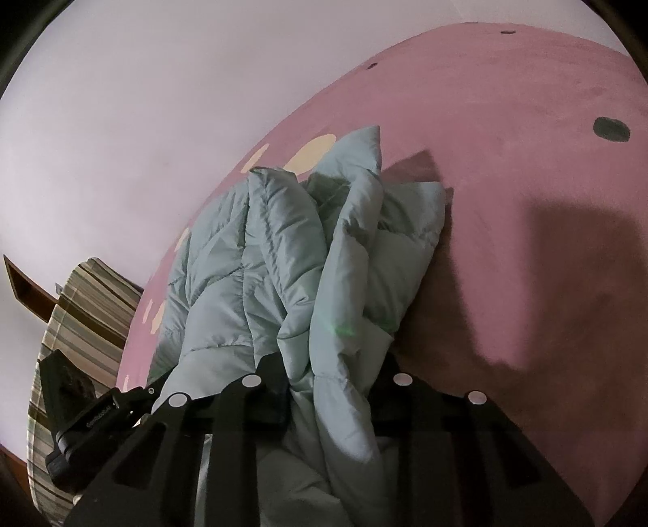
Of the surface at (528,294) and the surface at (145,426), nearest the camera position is the surface at (145,426).
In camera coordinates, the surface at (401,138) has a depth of 0.23 m.
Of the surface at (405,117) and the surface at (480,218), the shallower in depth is the surface at (480,218).
